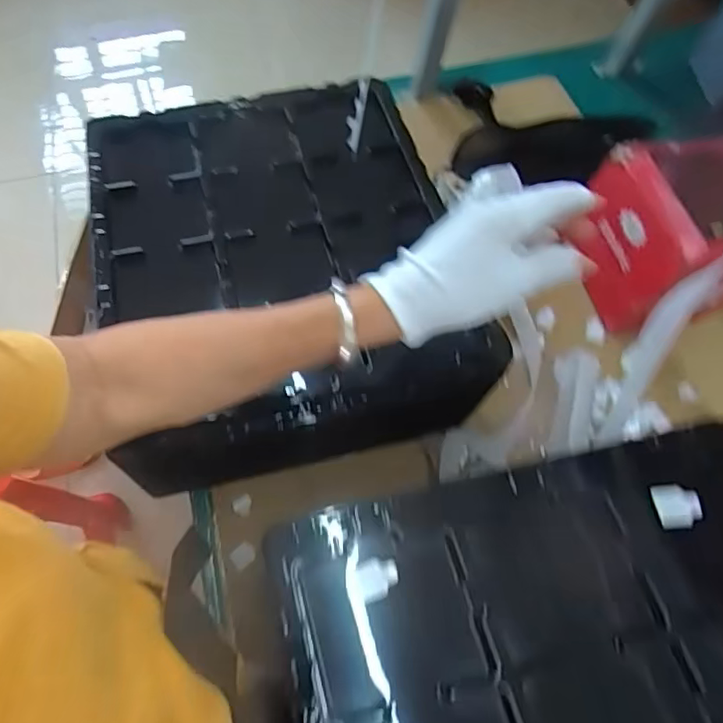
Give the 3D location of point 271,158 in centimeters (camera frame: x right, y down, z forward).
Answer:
(-9.4, -20.9, 54.3)

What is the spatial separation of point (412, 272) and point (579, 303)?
0.49m

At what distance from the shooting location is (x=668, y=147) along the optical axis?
1.961 feet

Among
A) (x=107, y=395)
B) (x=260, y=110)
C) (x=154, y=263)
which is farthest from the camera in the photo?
(x=260, y=110)

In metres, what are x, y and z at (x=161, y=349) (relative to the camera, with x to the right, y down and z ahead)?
(-0.129, -0.008, 0.343)

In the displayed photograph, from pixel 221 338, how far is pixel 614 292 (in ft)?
1.57

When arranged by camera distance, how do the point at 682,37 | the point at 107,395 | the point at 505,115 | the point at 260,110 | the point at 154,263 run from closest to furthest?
the point at 107,395 → the point at 154,263 → the point at 260,110 → the point at 505,115 → the point at 682,37

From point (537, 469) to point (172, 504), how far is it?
1.170 ft

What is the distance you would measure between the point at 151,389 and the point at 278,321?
0.09 m

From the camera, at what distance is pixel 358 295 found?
0.35 metres

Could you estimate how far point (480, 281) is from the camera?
0.34m

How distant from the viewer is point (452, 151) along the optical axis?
29.47 inches

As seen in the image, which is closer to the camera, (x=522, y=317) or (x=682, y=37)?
(x=522, y=317)

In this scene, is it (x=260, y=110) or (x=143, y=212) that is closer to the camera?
(x=143, y=212)

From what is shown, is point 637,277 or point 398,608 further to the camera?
point 637,277

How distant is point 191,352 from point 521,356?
36.6cm

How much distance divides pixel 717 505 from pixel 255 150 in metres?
0.47

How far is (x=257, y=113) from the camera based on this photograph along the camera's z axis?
1.855ft

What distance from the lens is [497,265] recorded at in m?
0.34

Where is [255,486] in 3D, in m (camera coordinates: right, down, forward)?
(-0.108, 0.121, 0.557)

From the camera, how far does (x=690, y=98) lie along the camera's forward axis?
92.9 centimetres

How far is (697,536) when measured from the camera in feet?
1.28

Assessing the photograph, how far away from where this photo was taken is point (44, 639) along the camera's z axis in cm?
19.9
